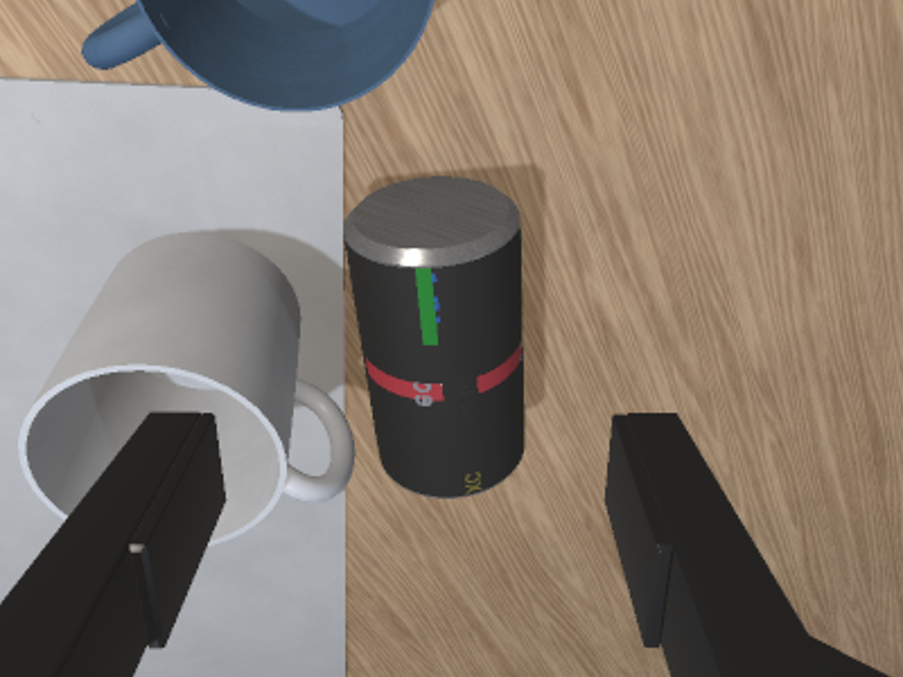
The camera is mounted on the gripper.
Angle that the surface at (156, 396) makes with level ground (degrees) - 88 deg
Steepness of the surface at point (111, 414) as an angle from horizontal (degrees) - 88 deg
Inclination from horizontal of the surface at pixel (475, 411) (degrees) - 17 deg
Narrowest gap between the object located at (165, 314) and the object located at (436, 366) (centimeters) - 1.0cm
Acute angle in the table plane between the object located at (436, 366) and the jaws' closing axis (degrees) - 86 deg
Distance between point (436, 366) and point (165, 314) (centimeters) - 9.6cm
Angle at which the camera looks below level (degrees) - 53 deg
